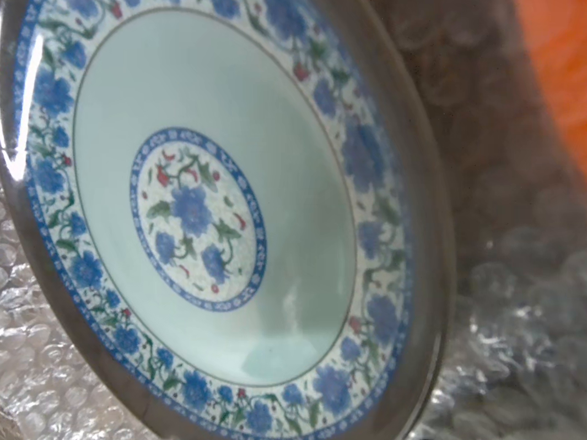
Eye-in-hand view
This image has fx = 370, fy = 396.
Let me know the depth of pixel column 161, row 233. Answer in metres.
0.125 m
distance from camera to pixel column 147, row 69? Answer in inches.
4.1 in
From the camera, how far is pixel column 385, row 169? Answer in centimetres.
7.5 cm
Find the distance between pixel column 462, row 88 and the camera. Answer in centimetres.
7.1 cm
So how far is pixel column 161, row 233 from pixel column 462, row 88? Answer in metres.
0.097 m
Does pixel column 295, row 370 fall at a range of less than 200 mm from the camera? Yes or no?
yes
